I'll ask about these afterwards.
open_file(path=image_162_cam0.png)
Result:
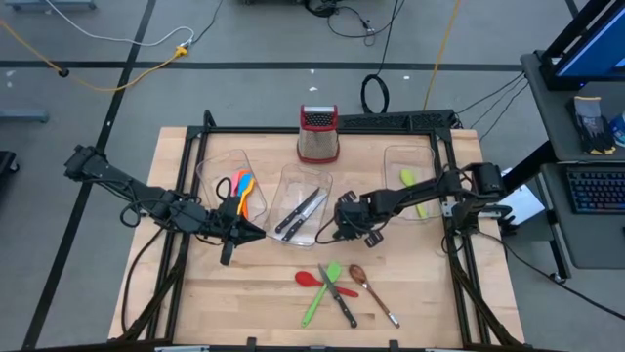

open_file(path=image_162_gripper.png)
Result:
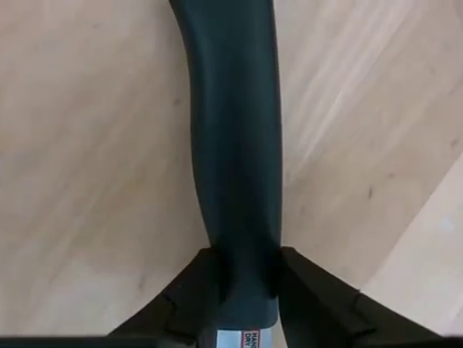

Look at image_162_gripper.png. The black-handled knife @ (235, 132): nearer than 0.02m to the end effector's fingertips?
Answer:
No
